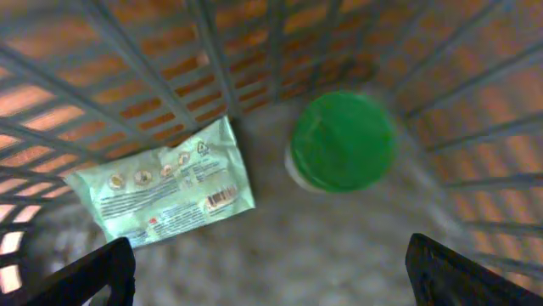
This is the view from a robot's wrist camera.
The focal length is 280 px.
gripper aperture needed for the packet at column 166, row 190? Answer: It measures about 2.8 in.
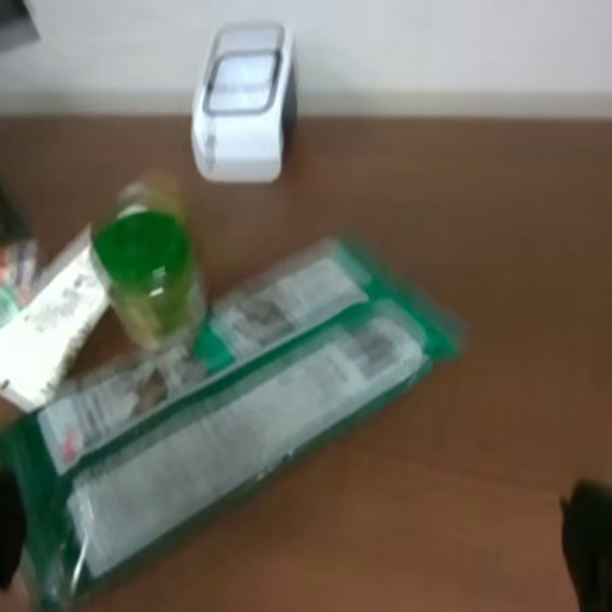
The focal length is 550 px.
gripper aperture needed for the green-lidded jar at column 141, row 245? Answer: It measures about 2.3 in.
